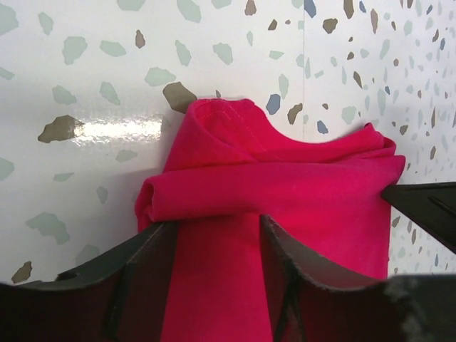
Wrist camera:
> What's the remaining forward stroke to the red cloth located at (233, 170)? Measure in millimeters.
Still 21 millimeters.
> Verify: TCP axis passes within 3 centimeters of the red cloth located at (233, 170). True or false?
True.
